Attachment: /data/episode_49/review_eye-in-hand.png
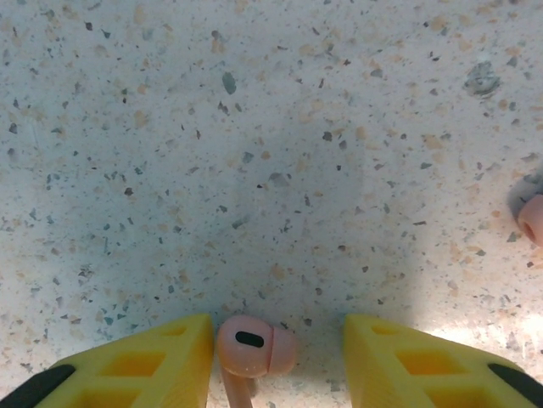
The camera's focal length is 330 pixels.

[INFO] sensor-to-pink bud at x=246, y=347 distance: 3.3 inches.
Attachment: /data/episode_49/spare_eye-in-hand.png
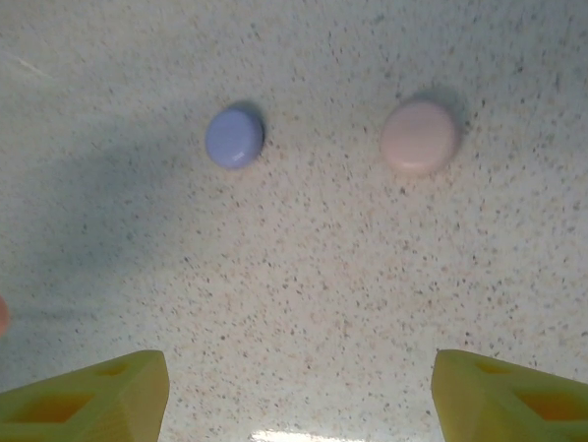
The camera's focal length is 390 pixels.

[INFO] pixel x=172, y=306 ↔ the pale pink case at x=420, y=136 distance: 9.6 inches.
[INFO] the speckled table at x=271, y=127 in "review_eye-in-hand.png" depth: 3.4 inches.
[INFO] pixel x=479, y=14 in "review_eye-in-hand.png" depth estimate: 3.1 inches.
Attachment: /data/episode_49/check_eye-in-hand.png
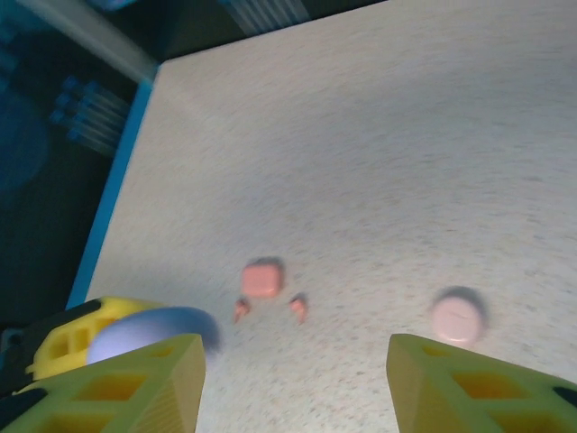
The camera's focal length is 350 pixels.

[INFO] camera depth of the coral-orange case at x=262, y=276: 18.2 inches.
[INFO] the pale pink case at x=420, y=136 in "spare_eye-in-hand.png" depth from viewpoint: 9.5 inches.
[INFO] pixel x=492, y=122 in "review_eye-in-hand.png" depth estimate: 3.2 inches.
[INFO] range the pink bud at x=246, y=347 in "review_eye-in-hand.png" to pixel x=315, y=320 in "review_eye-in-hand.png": 0.8 inches.
